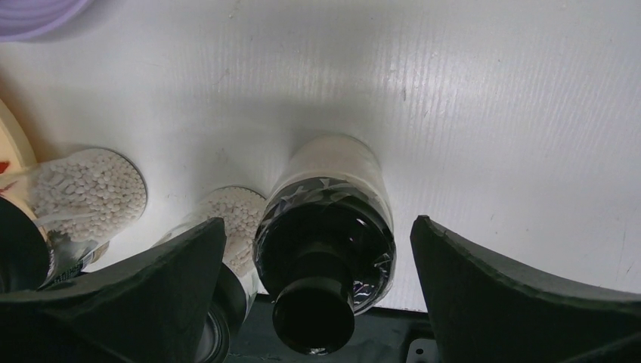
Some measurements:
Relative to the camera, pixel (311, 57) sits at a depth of 20.7 centimeters.
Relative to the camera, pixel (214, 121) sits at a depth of 22.5 centimeters.
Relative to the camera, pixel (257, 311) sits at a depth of 27.7 centimeters.
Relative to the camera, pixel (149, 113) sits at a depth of 22.7 centimeters.
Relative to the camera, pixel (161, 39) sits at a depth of 21.0 centimeters.
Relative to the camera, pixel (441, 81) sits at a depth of 20.5 centimeters.
